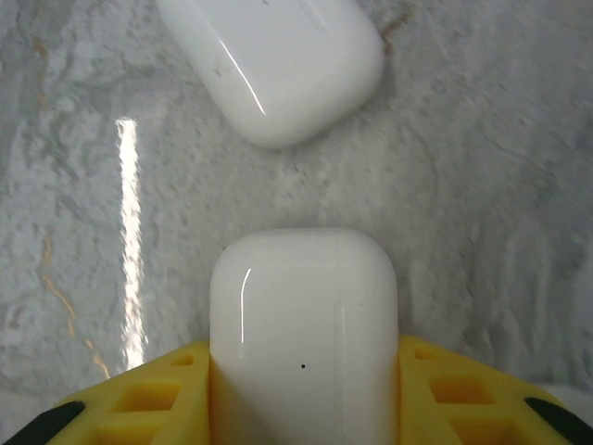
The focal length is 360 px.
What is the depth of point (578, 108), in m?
0.107
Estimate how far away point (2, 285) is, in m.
0.099
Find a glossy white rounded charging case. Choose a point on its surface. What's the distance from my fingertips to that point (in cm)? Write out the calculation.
Where the fingertips would meet: at (302, 359), depth ~ 9.4 cm
Glossy white rounded charging case: at (284, 67), depth ~ 8.6 cm
Ahead = object depth - fingertip depth = 8.6 - 9.4 = -0.8 cm
Right of the fingertips ~ -0.4 cm
Down from the fingertips ~ -7.2 cm
Distance = sqrt(ahead**2 + right**2 + down**2) = sqrt((-0.8)**2 + (-0.4)**2 + (-7.2)**2) = 7.3 cm
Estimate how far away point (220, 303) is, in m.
0.083
